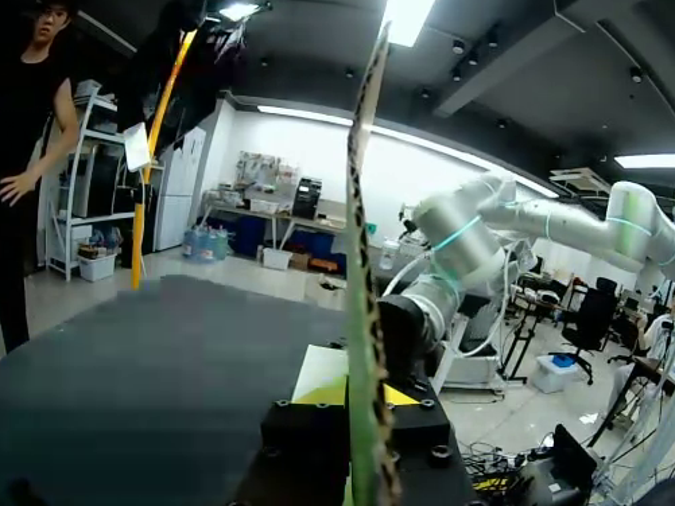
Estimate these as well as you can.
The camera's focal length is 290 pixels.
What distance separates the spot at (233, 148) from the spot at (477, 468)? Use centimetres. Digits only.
564.2

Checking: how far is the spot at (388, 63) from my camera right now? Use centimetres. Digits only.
347.0

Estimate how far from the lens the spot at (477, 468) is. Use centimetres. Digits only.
94.6

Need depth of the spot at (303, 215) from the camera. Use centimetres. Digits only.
448.6

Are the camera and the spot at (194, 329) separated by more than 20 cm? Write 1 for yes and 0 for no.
1

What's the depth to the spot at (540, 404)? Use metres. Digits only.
1.557

